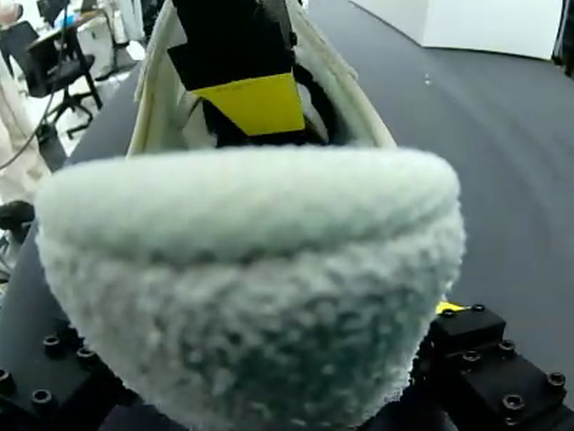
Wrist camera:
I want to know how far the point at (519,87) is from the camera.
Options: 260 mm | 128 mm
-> 260 mm
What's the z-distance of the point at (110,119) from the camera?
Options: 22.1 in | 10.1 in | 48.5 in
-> 10.1 in
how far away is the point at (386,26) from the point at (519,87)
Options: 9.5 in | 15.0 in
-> 9.5 in
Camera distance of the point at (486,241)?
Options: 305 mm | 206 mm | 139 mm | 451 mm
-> 139 mm
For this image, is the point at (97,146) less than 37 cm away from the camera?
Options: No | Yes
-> Yes
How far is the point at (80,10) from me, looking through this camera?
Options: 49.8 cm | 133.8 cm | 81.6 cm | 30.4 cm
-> 133.8 cm
